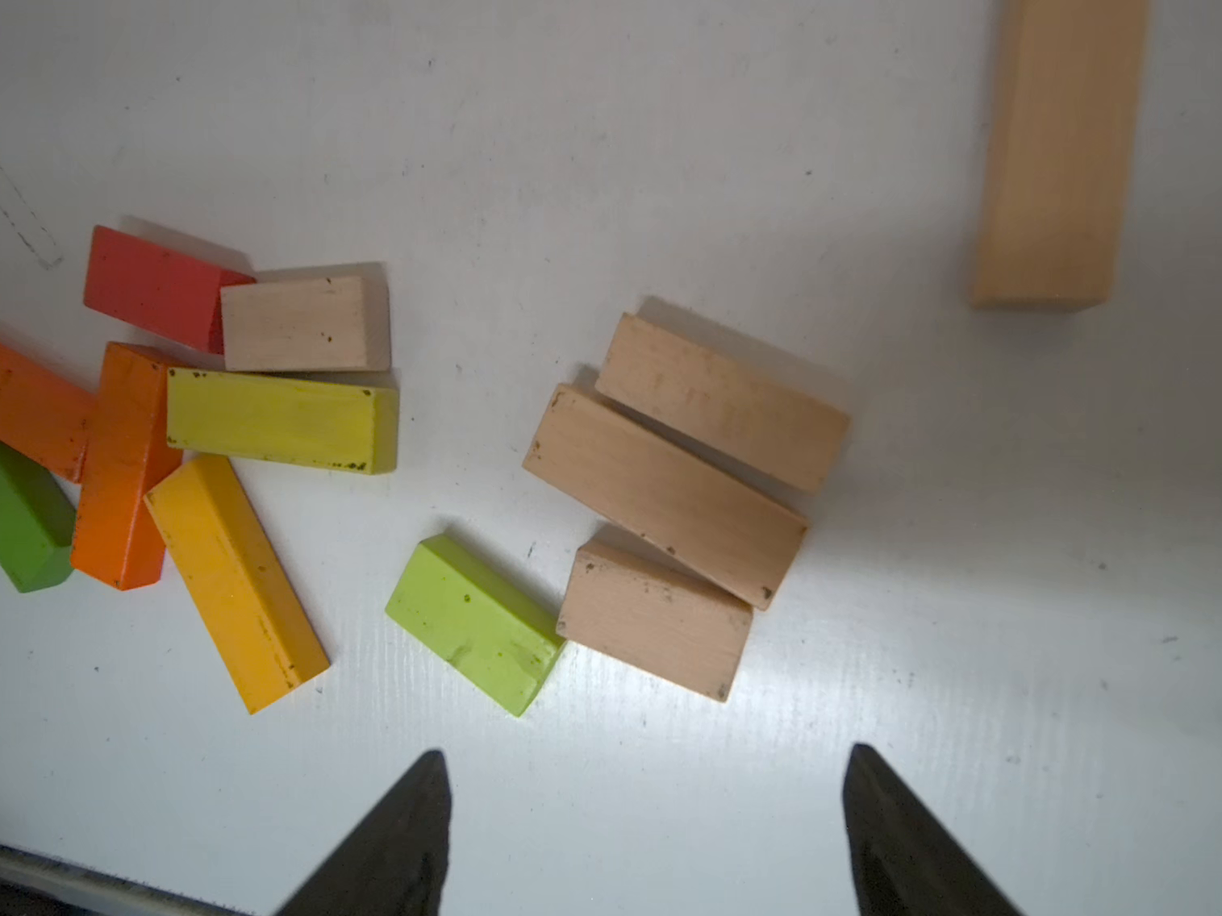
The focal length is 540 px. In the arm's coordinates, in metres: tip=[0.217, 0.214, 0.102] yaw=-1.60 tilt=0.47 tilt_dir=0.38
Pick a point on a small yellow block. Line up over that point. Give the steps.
Small yellow block: at (236, 414)
Going straight down, the gripper lands at: (685, 631)
Error right in the picture ≈ -0.169 m
Error up in the picture ≈ 0.067 m
Picture right, in the arm's axes = (cos(yaw), sin(yaw)) = (cos(-1.60), sin(-1.60)) = (-0.029, -1.000)
Picture up, in the arm's axes = (-sin(yaw), cos(yaw)) = (1.000, -0.029)
Move = error right · picture right + error up · picture up = -0.169 · (-0.029, -1.000) + 0.067 · (1.000, -0.029) = (0.072, 0.167) m
Goal = tip + move = (0.217, 0.214) + (0.072, 0.167) = (0.289, 0.381) m
Distance to move = √(0.072² + 0.167²) = 0.182 m
Lined up before the move (within 0.02 m)? 0.182 ≥ 0.02, so no
